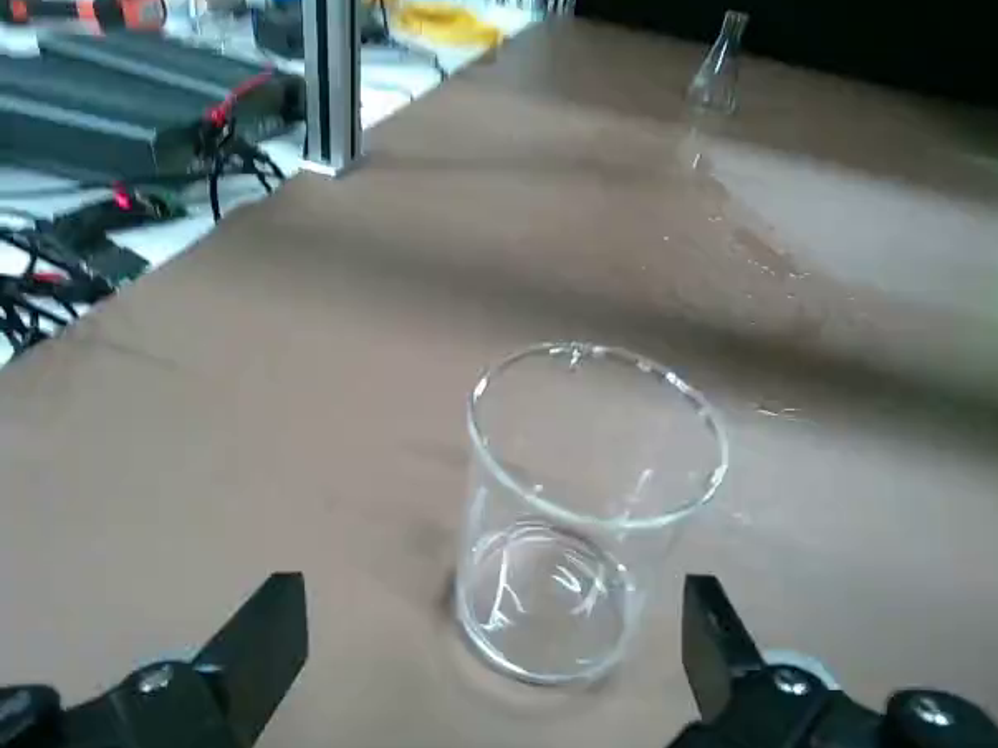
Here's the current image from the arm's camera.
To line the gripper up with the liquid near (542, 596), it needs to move 1 cm right.
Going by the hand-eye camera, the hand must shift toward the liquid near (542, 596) down.
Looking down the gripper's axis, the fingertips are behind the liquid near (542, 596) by 12 cm.
